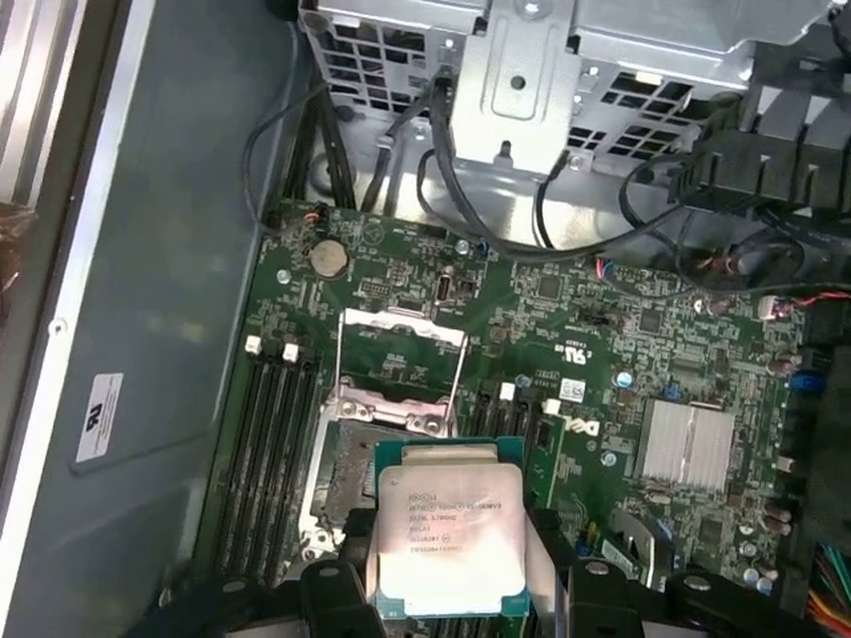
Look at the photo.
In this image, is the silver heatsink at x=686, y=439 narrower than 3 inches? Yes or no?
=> Yes
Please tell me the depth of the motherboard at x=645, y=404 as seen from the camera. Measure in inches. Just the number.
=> 11.3
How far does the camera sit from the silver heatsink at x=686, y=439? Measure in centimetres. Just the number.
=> 27.6
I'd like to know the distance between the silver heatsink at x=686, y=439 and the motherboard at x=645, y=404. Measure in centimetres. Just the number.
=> 2.6
